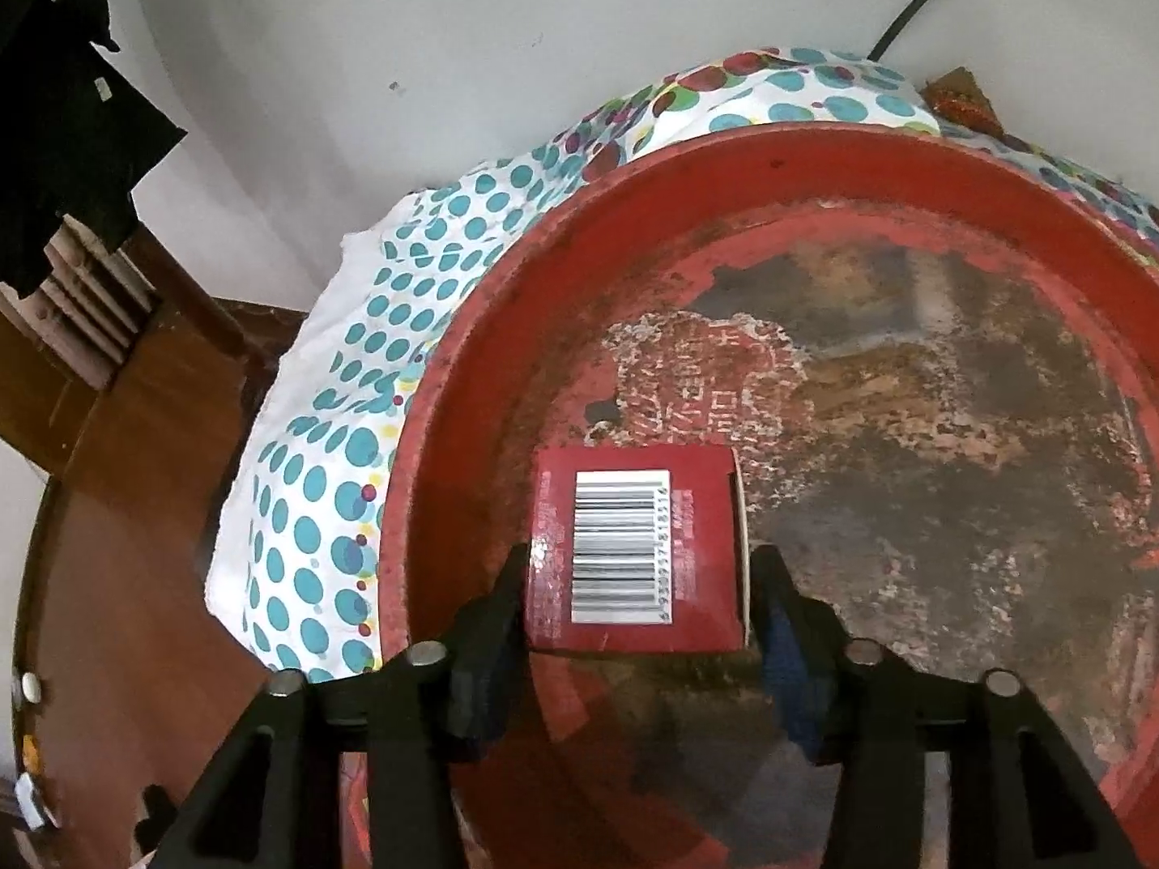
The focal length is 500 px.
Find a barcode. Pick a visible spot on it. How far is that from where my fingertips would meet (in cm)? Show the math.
Where the fingertips would meet: at (642, 559), depth ≈ 13.1 cm
Barcode: at (620, 509), depth ≈ 9.7 cm
Ahead = object depth - fingertip depth = 9.7 - 13.1 = -3.4 cm
Right of the fingertips ≈ -0.4 cm
Down from the fingertips ≈ -1.9 cm
Total distance = √(ahead² + right² + down²) = √((-3.4)² + (-0.4)² + (-1.9)²) = 3.9 cm
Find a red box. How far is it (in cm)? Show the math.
Position in the image: (638, 557)
Opposite edges: (531, 549), (746, 549)
Size in the image = 746 - 531 = 215 px
Physical size ≈ 4.2 cm
Distance from the camera = focal length · physical size / size in the image = 500 · 4.2 / 215 = 9.8 cm
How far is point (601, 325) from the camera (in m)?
0.178
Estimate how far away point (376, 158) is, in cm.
48.0
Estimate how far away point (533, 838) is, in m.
0.086
